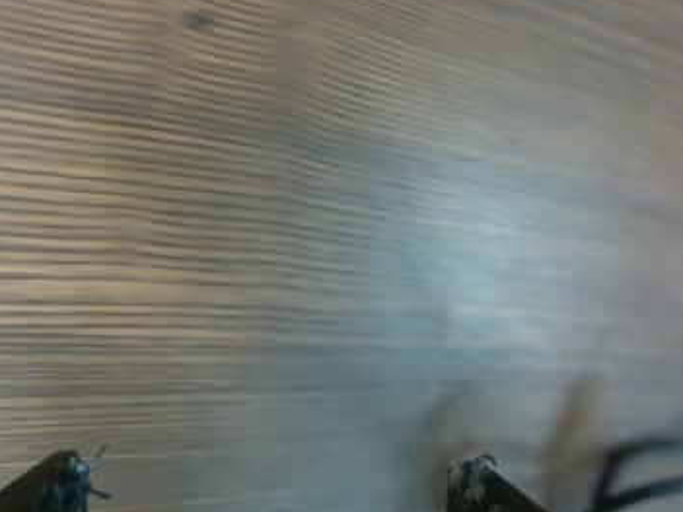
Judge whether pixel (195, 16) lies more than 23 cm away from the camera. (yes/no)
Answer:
No.
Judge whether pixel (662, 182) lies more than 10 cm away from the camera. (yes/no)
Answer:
Yes.
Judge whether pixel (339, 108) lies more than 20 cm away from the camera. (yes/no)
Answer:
No.
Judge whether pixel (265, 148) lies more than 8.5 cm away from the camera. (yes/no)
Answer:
Yes.
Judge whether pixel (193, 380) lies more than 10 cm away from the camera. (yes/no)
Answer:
Yes.
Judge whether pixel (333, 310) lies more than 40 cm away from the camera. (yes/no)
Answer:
No.
